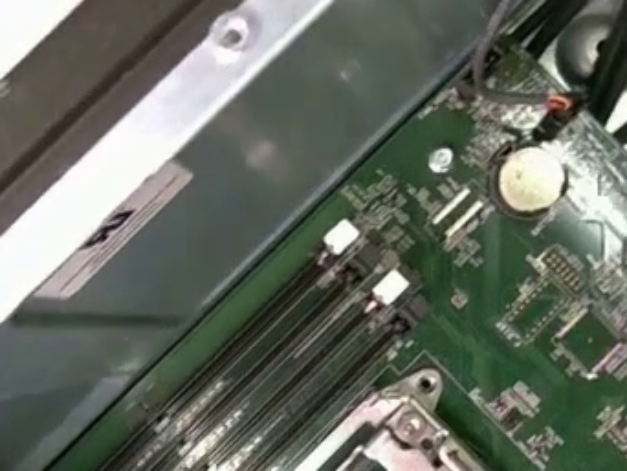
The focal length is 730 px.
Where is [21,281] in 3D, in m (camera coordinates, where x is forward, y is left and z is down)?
(0.080, 0.032, 0.005)

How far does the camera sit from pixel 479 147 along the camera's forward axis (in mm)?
227

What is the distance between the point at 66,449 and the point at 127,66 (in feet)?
0.579

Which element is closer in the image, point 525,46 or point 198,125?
point 198,125

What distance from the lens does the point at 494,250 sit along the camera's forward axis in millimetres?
223

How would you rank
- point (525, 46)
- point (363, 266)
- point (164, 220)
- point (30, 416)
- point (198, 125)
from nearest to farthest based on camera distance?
point (198, 125)
point (164, 220)
point (30, 416)
point (363, 266)
point (525, 46)

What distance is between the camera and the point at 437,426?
8.36 inches

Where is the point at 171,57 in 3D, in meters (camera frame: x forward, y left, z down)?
(0.082, 0.015, -0.019)

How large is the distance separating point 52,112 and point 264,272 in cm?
14.7

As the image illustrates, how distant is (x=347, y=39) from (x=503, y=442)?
139 mm

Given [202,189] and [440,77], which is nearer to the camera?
[202,189]

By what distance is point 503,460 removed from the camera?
215mm

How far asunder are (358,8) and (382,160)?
10.6 cm

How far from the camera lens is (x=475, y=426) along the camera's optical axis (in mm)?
217

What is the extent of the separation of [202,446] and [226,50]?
165 mm

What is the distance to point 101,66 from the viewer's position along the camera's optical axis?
8.1 cm

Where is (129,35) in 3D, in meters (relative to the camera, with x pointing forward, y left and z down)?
(0.081, 0.020, -0.021)

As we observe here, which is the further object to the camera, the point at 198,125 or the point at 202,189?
the point at 202,189

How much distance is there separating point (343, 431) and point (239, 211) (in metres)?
0.084

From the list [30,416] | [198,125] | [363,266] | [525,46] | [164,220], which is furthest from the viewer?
[525,46]

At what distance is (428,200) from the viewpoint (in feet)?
0.742

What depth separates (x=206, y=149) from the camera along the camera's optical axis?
0.398 feet

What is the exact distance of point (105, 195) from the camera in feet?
0.266
